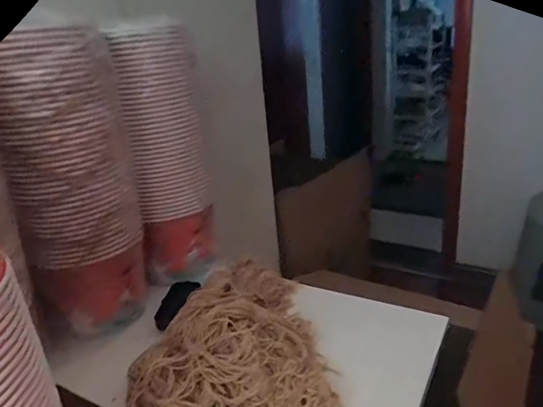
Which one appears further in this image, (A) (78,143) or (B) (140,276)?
(B) (140,276)

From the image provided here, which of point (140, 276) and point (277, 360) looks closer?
point (277, 360)

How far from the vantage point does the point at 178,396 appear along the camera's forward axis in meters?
0.492

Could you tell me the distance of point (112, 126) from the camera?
0.603 metres

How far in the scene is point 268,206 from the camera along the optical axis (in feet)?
4.613

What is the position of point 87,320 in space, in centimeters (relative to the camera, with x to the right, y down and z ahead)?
(-27.3, 17.3, 65.4)

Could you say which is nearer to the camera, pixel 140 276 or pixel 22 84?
pixel 22 84

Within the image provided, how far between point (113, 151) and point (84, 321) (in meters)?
0.257

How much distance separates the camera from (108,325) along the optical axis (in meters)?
0.660

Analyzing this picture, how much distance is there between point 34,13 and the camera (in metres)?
1.172

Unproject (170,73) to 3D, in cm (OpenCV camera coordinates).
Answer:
(-15.2, -19.5, 66.3)

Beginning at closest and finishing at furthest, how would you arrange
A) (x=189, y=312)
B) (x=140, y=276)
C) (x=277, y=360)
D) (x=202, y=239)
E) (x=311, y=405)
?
(x=311, y=405) → (x=277, y=360) → (x=189, y=312) → (x=140, y=276) → (x=202, y=239)

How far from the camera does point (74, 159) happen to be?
56.4 cm

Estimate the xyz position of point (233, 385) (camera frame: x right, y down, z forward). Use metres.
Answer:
(-0.044, 0.211, 0.512)

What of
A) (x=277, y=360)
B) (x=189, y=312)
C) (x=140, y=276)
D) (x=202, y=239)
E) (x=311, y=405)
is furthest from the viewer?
(x=202, y=239)

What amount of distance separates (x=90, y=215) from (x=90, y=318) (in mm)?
167

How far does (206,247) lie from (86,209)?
278mm

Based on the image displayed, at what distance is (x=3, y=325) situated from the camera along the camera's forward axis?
337 millimetres

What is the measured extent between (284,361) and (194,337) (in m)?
0.117

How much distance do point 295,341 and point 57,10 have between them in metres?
1.047

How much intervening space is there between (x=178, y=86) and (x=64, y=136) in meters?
0.200

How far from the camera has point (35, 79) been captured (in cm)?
50.8

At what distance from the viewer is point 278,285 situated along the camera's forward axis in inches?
28.55
